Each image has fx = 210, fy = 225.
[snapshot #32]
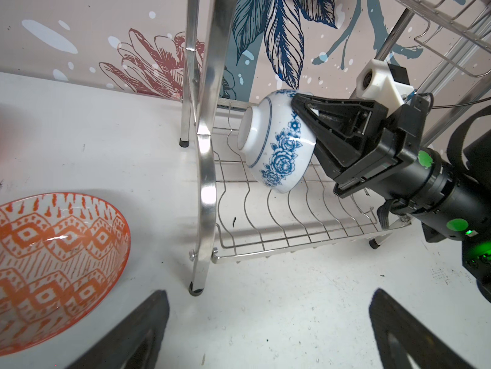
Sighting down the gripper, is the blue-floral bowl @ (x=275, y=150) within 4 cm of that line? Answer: Yes.
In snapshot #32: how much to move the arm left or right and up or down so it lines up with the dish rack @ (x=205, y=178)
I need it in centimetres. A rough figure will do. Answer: Left by 4 cm; up by 2 cm.
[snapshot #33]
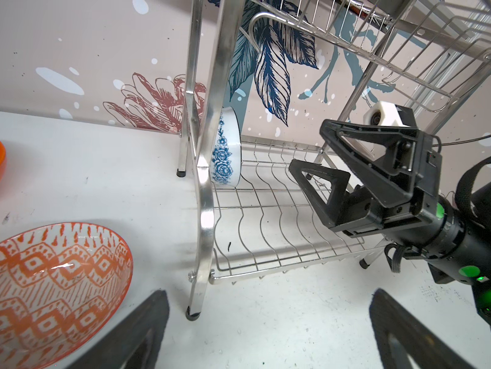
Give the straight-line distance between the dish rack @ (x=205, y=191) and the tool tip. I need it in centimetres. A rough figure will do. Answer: Approx. 11 cm.
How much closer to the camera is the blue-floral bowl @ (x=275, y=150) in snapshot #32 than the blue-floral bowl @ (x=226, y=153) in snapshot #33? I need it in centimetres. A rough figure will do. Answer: 7 cm.
